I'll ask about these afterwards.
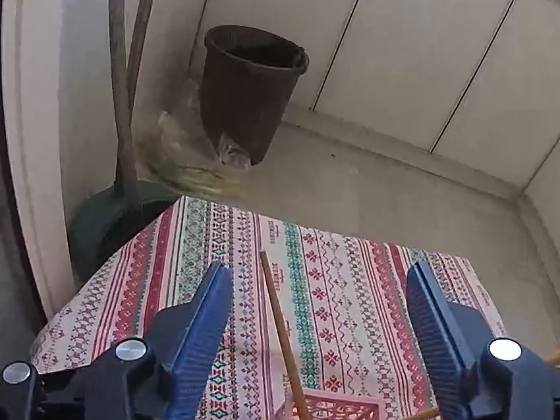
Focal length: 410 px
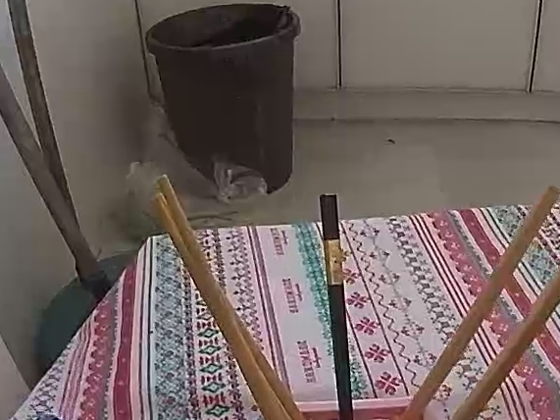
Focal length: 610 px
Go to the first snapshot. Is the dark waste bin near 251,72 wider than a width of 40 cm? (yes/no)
no
